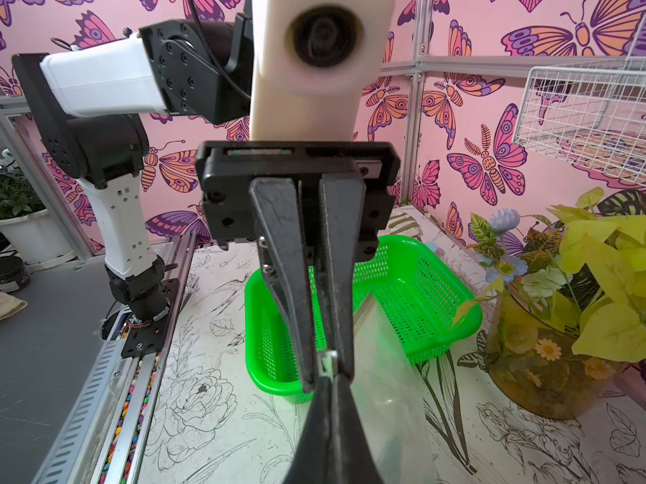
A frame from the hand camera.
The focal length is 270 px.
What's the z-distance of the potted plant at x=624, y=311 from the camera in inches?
roughly 9.2 inches
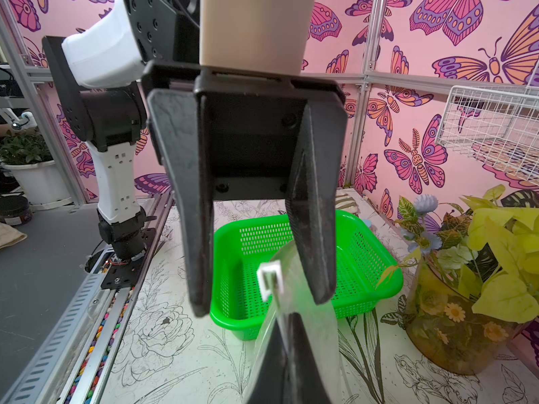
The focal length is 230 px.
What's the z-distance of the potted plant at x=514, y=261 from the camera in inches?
roughly 10.2 inches
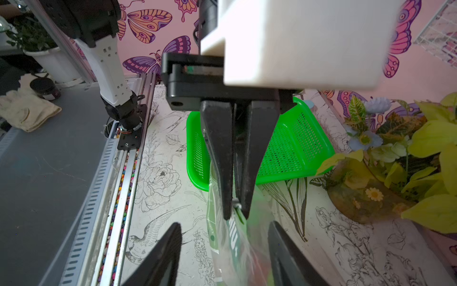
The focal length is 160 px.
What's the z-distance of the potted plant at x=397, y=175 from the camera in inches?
roughly 11.5 inches
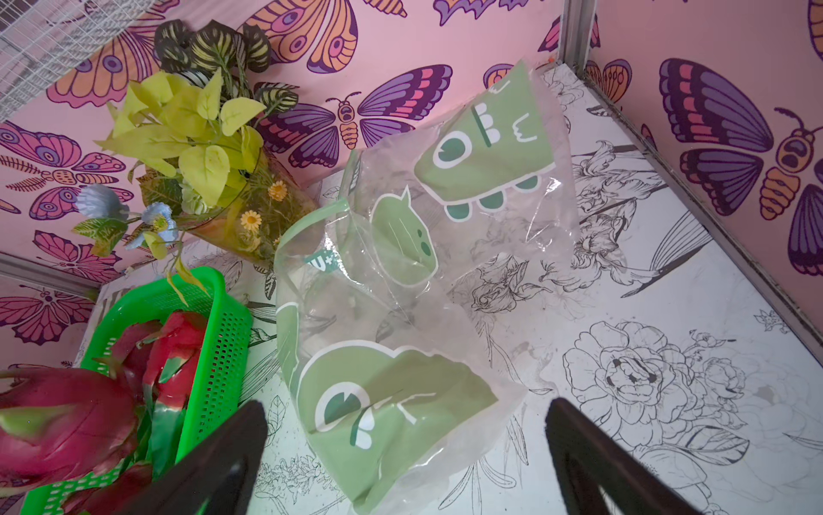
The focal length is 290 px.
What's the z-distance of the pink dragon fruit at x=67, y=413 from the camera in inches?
roughly 12.5 inches
